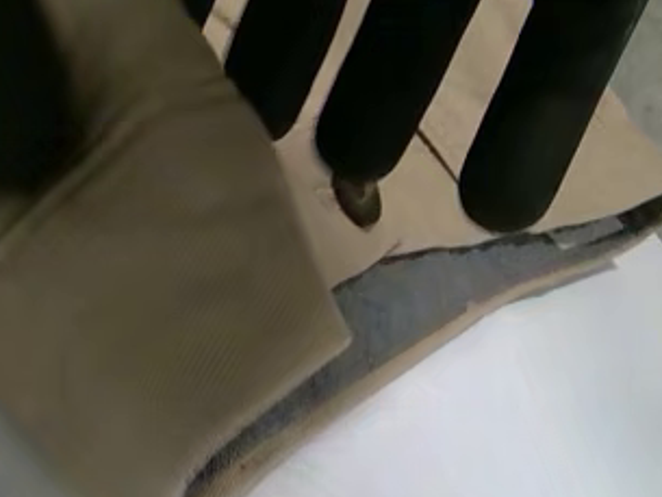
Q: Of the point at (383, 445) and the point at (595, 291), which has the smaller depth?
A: The point at (383, 445).
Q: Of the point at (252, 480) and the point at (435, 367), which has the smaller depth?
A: The point at (252, 480).
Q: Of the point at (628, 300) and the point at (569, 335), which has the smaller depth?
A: The point at (569, 335).
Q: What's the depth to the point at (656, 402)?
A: About 32.9 centimeters.
